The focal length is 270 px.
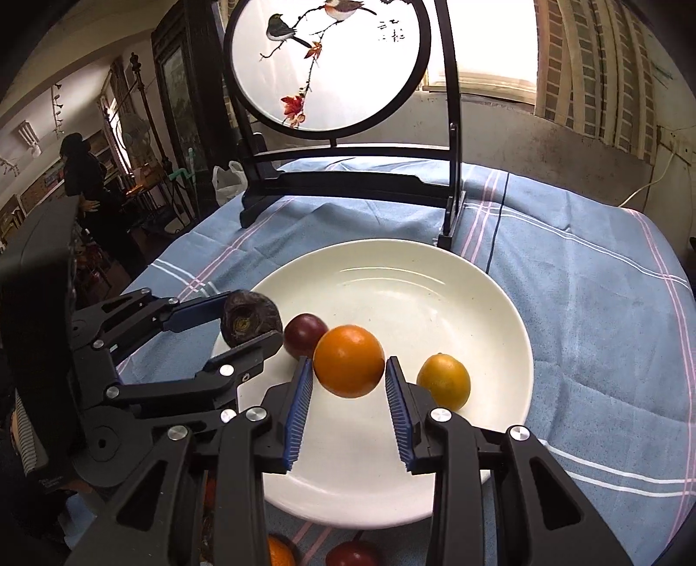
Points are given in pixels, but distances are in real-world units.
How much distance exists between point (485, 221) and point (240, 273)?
13.50 inches

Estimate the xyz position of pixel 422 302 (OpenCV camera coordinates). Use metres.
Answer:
(0.068, 0.005, 0.244)

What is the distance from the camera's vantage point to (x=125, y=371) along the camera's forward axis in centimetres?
24.4

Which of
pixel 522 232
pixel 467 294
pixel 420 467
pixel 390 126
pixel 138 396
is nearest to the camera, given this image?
pixel 420 467

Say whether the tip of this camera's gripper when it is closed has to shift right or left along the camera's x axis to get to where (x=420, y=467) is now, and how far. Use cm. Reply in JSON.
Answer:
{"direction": "right", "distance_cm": 1.9}

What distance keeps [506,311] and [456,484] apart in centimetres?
18.0

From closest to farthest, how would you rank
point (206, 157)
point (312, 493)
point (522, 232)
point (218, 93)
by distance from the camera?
point (312, 493) → point (522, 232) → point (218, 93) → point (206, 157)

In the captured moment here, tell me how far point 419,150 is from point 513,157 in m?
0.737

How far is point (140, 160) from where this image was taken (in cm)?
169.3

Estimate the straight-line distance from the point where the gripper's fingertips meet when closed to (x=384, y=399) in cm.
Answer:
7.6

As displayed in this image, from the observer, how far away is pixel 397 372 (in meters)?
0.103

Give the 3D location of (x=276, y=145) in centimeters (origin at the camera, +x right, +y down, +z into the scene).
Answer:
(-37.9, -78.7, 120.1)

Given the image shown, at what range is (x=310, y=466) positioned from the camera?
0.158m

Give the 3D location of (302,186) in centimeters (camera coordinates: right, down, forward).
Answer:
(-7.8, -18.2, 41.2)

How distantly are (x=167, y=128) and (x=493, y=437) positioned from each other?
217.7cm

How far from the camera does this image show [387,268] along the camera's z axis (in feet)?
0.888

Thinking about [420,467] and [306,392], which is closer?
[420,467]

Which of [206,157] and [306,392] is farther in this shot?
[206,157]

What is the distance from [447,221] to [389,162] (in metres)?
0.288

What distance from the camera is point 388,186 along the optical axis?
0.344m

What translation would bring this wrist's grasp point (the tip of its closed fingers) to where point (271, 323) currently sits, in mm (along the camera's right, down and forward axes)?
(-51, -19, 36)

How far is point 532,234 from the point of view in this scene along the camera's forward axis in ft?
0.983

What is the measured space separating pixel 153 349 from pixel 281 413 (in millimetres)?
270

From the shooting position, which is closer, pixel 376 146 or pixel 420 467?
pixel 420 467

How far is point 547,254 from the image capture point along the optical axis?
26.7 centimetres

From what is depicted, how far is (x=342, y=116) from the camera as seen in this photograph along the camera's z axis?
0.297 m

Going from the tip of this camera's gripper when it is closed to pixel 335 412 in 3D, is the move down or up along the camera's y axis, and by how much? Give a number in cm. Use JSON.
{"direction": "down", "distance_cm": 5.0}
